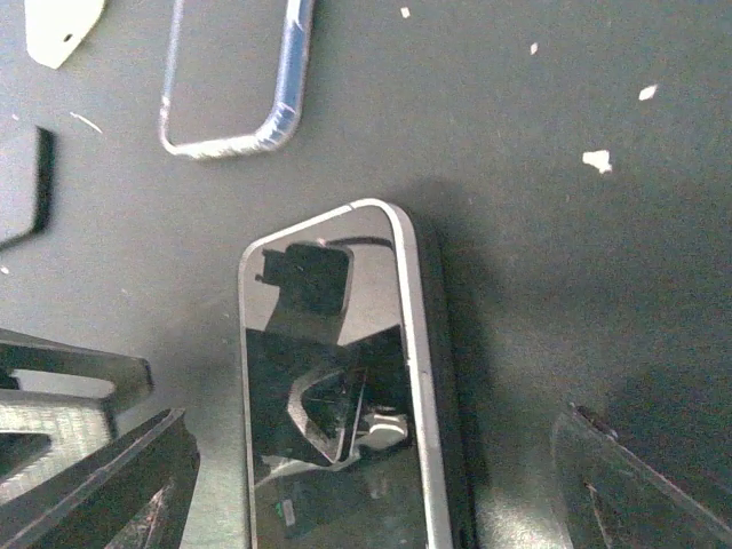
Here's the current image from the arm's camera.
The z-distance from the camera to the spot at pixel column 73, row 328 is 24.6 centimetres.
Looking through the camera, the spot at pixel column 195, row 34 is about 19.1 centimetres away.
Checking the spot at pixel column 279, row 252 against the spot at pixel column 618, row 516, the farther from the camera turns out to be the spot at pixel column 279, row 252.
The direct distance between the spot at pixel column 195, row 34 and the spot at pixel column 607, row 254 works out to 18.5 centimetres.
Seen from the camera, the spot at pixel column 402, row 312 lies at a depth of 11.5 centimetres.
